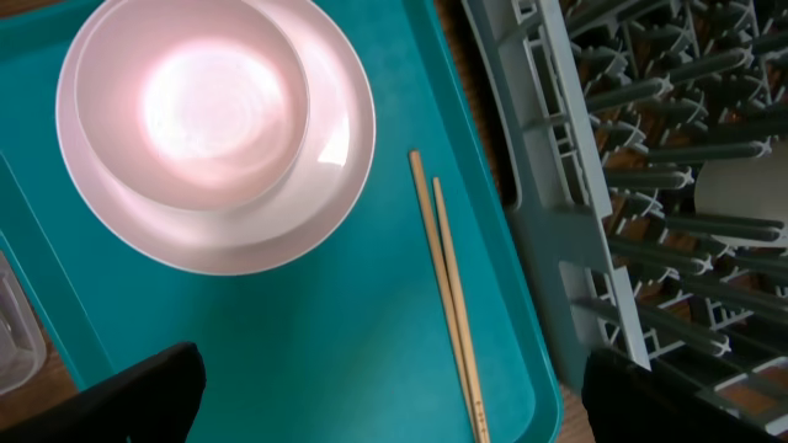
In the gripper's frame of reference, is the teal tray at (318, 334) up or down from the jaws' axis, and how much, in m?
0.125 metres down
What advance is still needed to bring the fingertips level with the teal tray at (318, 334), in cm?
15.0 centimetres
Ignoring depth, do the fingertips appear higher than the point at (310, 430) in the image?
yes
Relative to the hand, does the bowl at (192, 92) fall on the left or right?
left
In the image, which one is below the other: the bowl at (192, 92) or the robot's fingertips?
the robot's fingertips
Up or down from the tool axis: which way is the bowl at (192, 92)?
up
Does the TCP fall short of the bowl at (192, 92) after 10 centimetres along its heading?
yes
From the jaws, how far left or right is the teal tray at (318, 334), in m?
0.054 metres left
